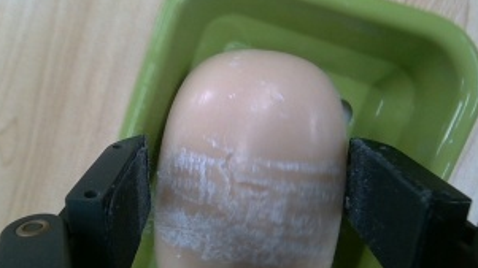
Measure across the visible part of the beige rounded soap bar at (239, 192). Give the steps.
Actual size ≈ 4.8 cm
Edges: (158, 187), (341, 200)
Apparent size = √((341 − 158)² + (200 − 187)²) = 183 px
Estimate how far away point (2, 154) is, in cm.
14.9
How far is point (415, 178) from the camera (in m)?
0.071
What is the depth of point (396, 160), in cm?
7.9
